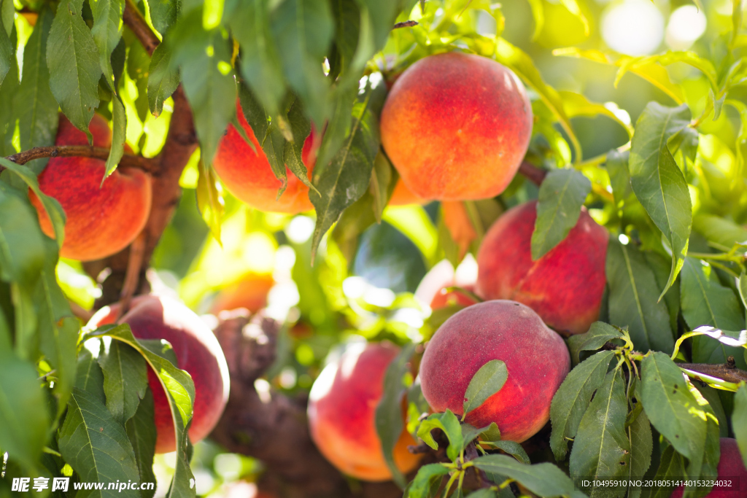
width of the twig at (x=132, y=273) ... 0.8 cm
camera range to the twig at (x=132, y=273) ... 44.1 cm
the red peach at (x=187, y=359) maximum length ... 7.4 cm
